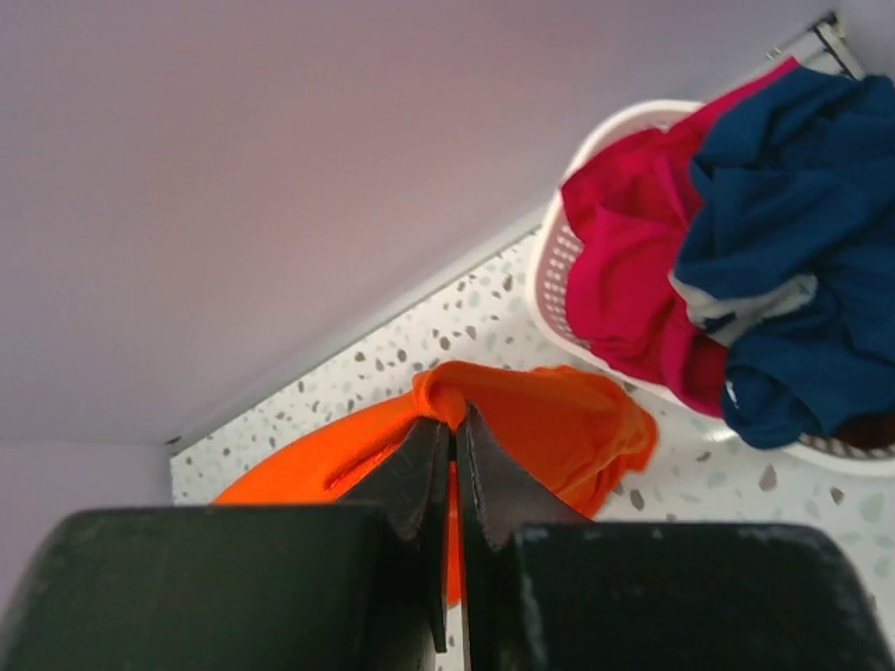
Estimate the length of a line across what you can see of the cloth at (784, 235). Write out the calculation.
Actual size: about 25.9 cm
Opposite edges: (784, 77), (784, 443)
Apparent size = 443 - 77 = 366 px
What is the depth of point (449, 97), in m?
0.48
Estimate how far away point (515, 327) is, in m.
0.64
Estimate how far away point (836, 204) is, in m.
0.32
